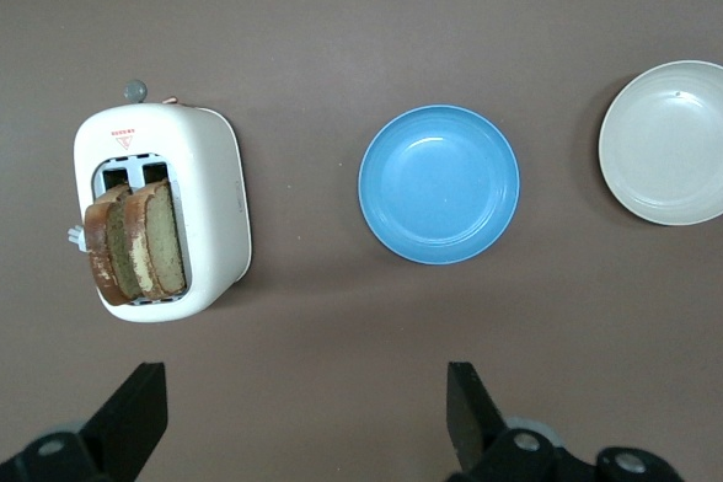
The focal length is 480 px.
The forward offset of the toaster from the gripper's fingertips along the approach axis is 30.9 cm.
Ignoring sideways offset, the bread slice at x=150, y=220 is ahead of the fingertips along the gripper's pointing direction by 26.2 cm.
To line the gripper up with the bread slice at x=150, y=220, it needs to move 15.8 cm left.
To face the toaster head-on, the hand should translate 18.9 cm left and 8.2 cm up.
